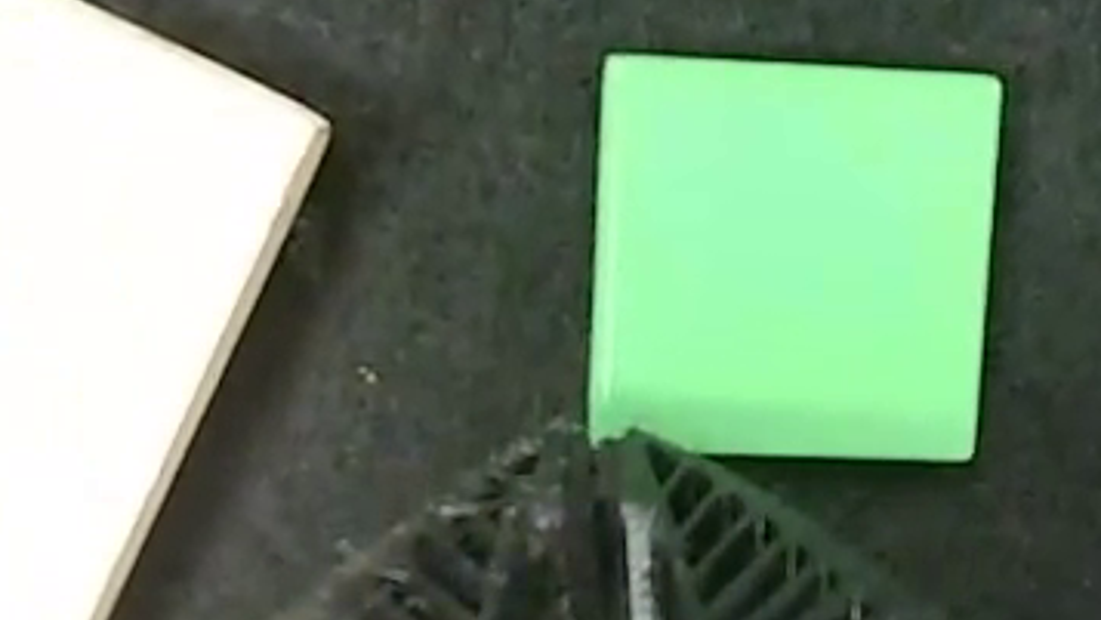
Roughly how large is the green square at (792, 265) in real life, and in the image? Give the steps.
Physical span ≈ 3.6 cm
Edges: (782, 459), (803, 64)
Span in pixels = sqrt((803 - 782)^2 + (459 - 64)^2) = 396 px
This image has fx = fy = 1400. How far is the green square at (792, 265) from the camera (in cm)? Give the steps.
Distance from the camera = focal length * physical span / span in pixels = 1400 * 3.6 / 396 = 12.7 cm
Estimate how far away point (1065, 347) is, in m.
0.139
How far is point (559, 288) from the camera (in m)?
0.134
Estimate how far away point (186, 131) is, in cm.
12.6
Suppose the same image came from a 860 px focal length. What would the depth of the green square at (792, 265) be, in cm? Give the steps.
Distance from the camera = focal length * physical span / span in pixels = 860 * 3.6 / 396 = 7.8 cm
